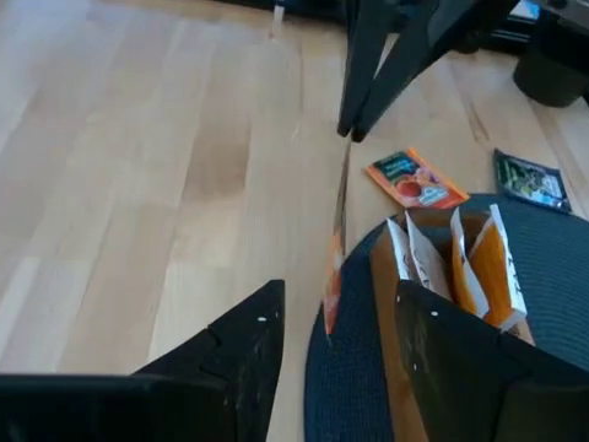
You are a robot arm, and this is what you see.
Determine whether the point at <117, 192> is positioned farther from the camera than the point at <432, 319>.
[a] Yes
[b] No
a

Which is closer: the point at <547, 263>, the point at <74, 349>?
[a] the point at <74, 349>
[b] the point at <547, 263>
a

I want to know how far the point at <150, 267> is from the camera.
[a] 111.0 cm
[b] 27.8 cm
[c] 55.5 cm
b

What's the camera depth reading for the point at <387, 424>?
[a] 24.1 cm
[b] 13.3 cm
a

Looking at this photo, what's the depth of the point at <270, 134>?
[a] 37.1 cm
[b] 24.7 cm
a

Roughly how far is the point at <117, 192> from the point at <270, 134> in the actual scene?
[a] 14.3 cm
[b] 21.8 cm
a

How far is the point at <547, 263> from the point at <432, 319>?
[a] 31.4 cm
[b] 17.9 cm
a

